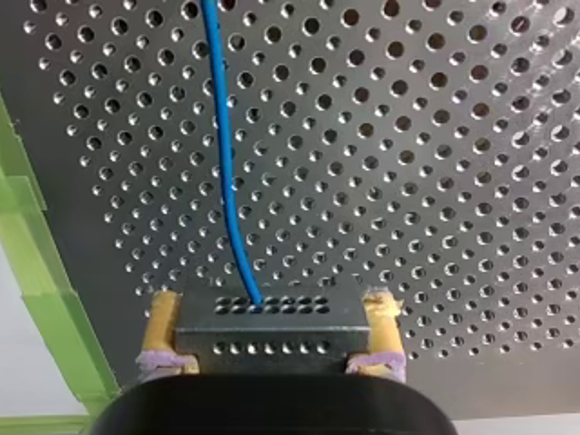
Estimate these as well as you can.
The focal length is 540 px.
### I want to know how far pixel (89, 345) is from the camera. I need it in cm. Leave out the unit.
40.6

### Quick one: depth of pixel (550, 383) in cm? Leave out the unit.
38.5

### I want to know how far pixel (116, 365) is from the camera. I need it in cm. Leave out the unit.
41.4

